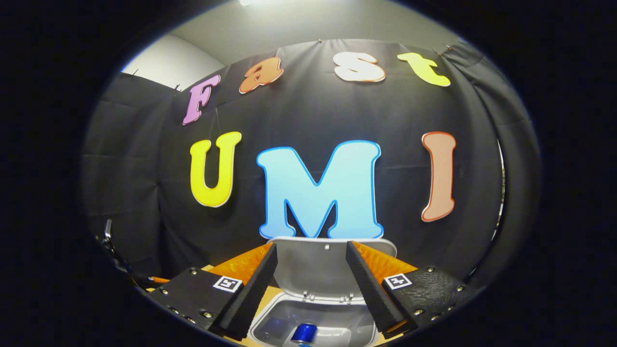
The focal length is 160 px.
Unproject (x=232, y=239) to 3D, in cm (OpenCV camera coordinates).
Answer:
(-24.6, 19.4, 47.0)

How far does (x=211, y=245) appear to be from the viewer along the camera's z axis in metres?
0.514

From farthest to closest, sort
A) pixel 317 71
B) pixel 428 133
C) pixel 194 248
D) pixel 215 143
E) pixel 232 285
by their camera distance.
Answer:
pixel 194 248 > pixel 215 143 > pixel 317 71 > pixel 428 133 > pixel 232 285

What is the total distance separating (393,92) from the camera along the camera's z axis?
0.308m

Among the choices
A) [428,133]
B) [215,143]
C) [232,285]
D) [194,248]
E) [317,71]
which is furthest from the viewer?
[194,248]

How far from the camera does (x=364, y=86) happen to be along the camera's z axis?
1.082 feet

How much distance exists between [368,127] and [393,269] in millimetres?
347

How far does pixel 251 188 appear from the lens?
1.384ft

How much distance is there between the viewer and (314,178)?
1.210ft

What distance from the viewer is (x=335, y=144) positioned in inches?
13.87

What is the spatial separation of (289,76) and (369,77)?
25.2 cm

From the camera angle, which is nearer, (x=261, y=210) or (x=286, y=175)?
(x=286, y=175)

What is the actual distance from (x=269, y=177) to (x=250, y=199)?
4.02 inches

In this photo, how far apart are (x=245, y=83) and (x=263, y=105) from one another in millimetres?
194

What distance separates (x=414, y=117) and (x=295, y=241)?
0.421 m

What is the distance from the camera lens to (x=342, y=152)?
334mm

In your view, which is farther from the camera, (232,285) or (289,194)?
(289,194)

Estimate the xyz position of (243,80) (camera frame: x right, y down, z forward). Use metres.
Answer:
(-0.242, -0.476, 0.445)

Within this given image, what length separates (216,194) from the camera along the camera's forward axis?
453 millimetres

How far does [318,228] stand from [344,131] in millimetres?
266

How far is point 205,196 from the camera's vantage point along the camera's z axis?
0.472 m

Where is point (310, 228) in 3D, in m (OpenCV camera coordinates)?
(0.011, 0.106, 0.365)

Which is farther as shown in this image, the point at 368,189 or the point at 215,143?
the point at 215,143
